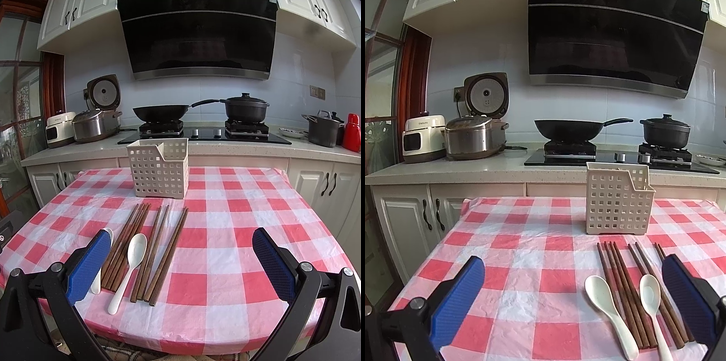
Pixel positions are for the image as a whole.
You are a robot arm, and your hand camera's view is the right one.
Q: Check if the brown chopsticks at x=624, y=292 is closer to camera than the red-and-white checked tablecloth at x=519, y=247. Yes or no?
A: yes
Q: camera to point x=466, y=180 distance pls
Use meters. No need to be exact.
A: 0.69m
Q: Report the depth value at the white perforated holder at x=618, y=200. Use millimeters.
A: 424mm
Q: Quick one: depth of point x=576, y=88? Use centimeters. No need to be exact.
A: 114cm
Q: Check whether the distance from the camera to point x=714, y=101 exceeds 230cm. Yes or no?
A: no
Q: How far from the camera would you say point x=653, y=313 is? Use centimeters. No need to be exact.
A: 22cm
